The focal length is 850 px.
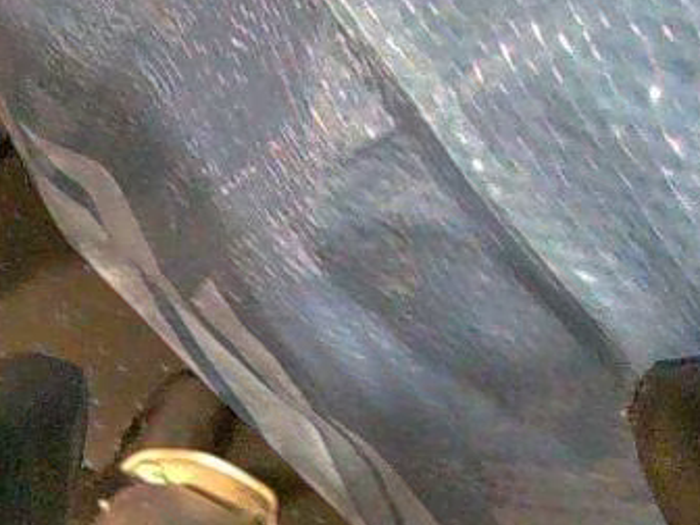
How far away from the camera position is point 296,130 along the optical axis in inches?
5.10

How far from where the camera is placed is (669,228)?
0.09m

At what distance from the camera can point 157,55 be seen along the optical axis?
0.502ft

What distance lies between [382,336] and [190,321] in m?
0.11

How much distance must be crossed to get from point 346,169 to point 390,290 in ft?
0.09

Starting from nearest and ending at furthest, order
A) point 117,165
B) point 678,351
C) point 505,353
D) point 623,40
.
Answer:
point 623,40 → point 678,351 → point 505,353 → point 117,165

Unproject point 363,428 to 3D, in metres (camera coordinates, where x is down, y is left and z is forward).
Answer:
(0.037, -0.003, 0.192)

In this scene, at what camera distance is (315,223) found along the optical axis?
5.73 inches

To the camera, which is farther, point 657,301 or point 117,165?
point 117,165

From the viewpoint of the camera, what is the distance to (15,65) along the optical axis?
220mm

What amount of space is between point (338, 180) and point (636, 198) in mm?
49

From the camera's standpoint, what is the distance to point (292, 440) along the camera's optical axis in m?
0.28

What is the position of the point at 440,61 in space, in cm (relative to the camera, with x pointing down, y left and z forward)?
(-2.2, -1.0, 9.6)

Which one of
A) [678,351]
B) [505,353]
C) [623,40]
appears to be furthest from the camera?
[505,353]

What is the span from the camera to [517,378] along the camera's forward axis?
0.14m

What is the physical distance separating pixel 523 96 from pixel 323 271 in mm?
71

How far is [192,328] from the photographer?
25.8 cm

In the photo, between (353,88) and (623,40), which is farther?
(353,88)

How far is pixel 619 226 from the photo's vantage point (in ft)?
0.31

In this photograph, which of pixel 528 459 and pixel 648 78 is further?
pixel 528 459

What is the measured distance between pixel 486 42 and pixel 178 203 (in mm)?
118

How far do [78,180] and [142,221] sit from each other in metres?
0.04

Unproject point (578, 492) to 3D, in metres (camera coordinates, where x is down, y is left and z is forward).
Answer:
(0.039, -0.038, 0.146)
